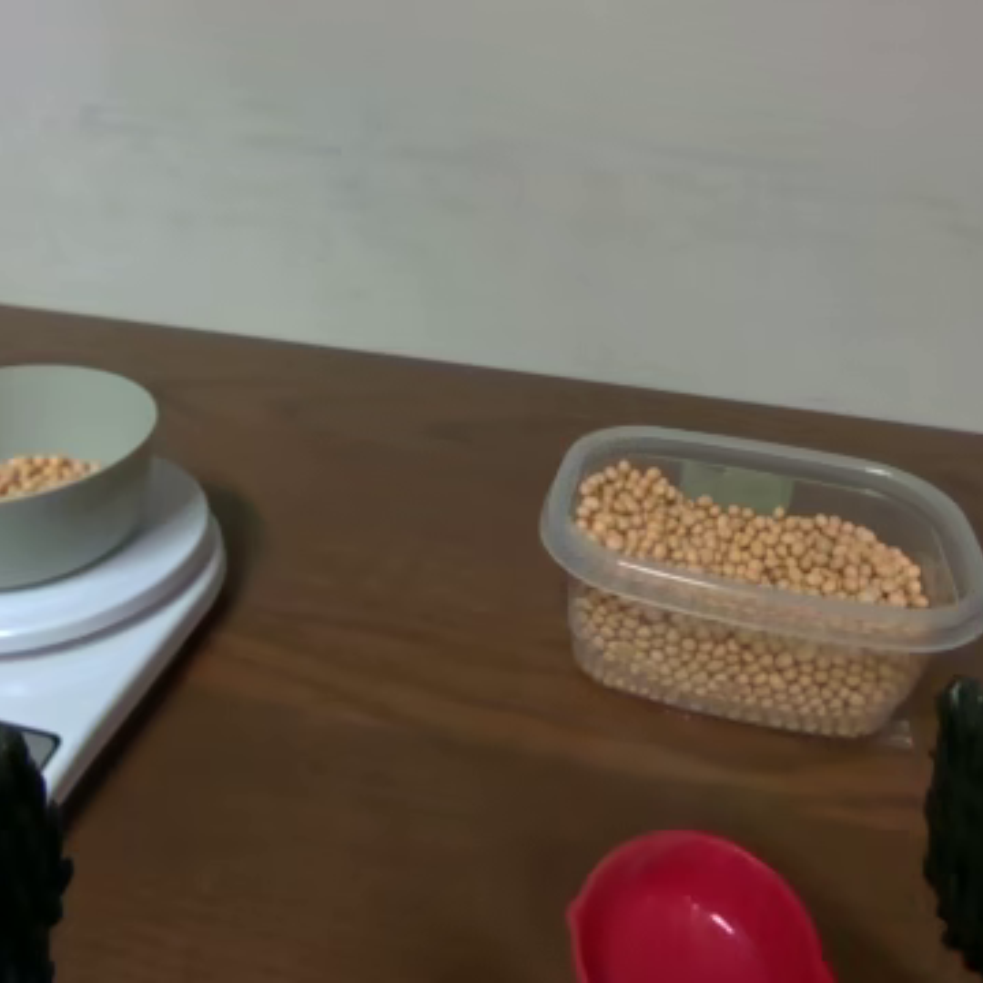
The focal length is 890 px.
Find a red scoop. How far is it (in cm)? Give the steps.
Position in the image: (686, 916)
Opposite edges: (572, 906), (801, 906)
Span in pixels = 801 - 572 = 229 px
Real span: about 6.2 cm
Depth = focal length * real span / span in pixels = 890 * 6.2 / 229 = 24.1 cm
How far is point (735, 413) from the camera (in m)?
0.588
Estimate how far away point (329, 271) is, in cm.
62.5
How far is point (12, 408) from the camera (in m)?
0.391
